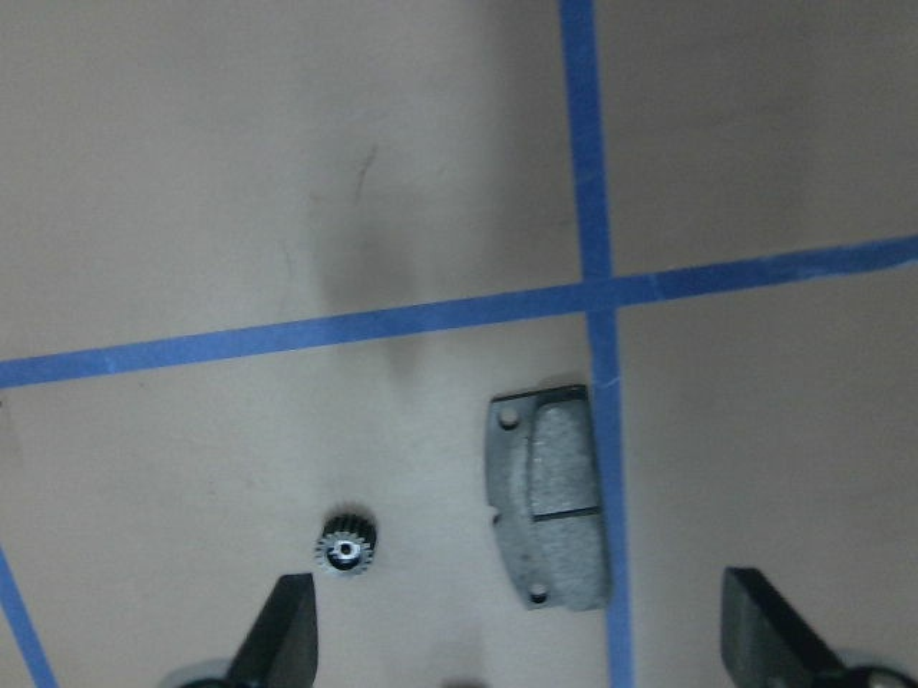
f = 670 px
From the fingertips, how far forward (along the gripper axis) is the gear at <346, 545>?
0.085 meters.
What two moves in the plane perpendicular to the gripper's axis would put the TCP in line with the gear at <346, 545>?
Left 0.057 meters, then down 0.027 meters.
